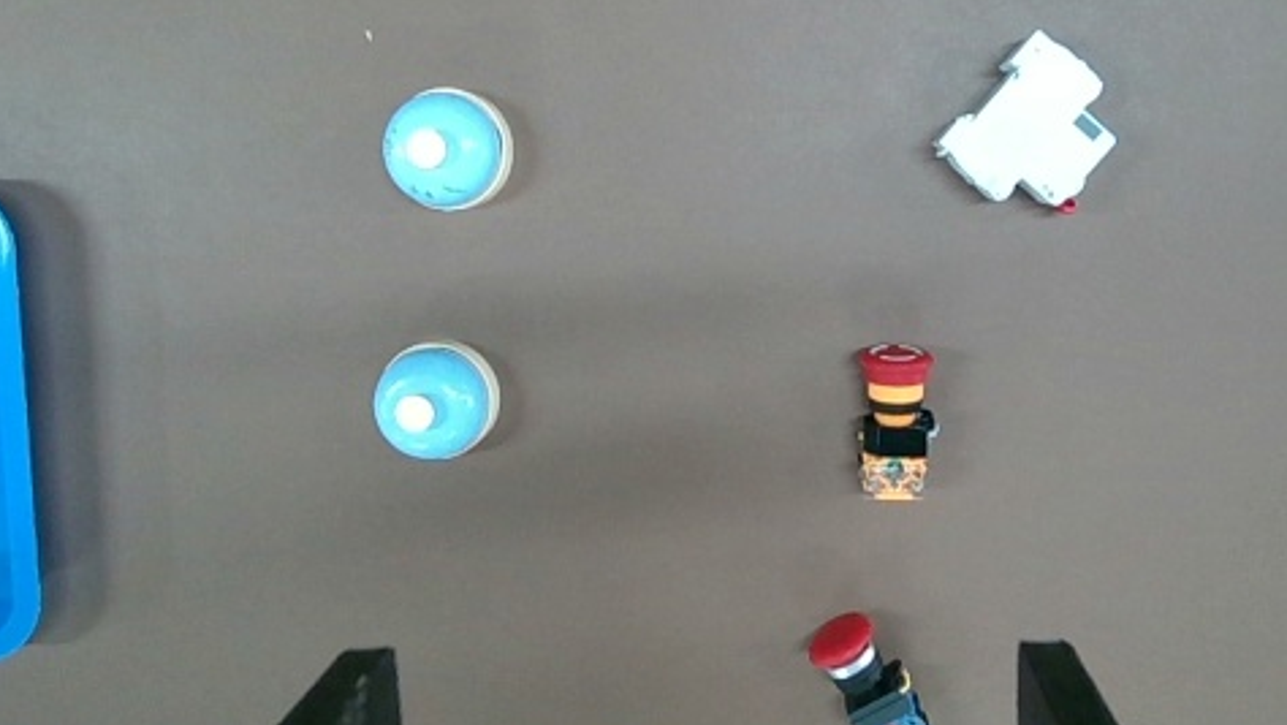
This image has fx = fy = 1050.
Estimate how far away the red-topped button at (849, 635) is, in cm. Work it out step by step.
Real size ~ 3.6 cm
Opposite edges: (813, 660), (870, 622)
Size in the image = sqrt((870 - 813)**2 + (660 - 622)**2) = 69 px
Distance from the camera = focal length * real size / size in the image = 1050 * 3.6 / 69 = 54.8 cm
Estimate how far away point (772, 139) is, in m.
0.556
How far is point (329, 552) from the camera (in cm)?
59.1
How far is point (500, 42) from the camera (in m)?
0.555
